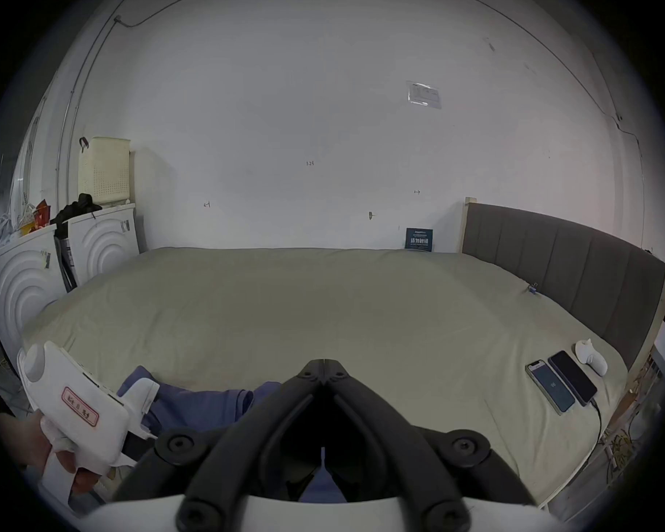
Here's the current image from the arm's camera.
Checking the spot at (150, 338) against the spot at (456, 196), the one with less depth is the spot at (150, 338).
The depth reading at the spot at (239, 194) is 106.0 cm.
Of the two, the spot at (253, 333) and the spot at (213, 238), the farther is the spot at (213, 238).
